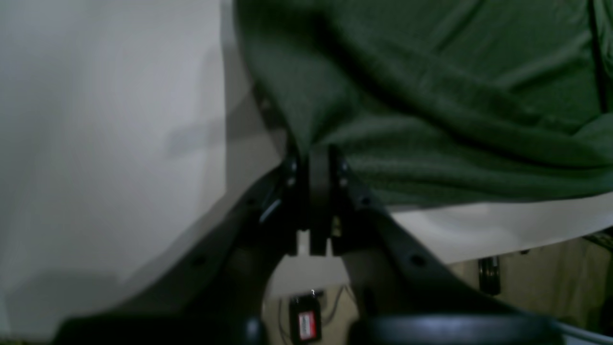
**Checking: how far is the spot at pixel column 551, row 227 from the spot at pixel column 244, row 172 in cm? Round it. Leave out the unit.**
27

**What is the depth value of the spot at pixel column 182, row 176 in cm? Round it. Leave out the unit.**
12

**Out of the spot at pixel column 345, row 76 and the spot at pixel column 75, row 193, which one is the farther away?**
spot at pixel column 345, row 76

